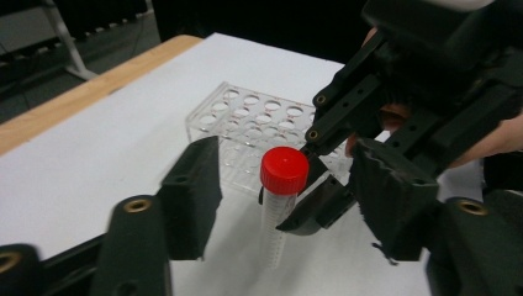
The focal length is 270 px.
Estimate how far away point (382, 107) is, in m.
0.166
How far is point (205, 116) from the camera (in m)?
0.254
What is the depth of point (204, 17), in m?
1.358
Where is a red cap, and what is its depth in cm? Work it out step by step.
Location: (284, 173)
Endpoints: (260, 170), (307, 170)
Apparent size = 307 - 260 = 47 px
Real size ≈ 2.0 cm
Depth = focal length × real size / apparent size = 270 × 2.0 / 47 = 11.5 cm
